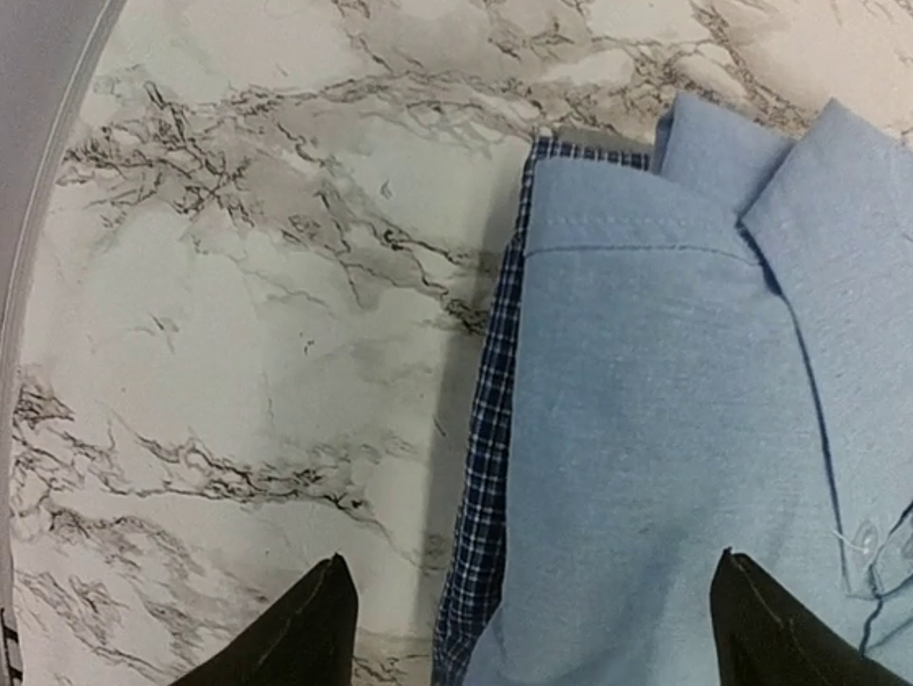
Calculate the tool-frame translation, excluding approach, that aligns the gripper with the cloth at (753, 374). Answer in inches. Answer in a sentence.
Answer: It's 2.0 inches right and 0.8 inches up.
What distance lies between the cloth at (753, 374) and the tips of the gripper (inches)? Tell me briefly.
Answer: 2.7 inches away.
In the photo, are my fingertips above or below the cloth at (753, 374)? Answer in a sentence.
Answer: The fingertips appear below the cloth at (753, 374) in the photo.
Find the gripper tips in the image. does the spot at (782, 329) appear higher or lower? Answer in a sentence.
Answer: In the image, the spot at (782, 329) appears higher than the gripper tips.
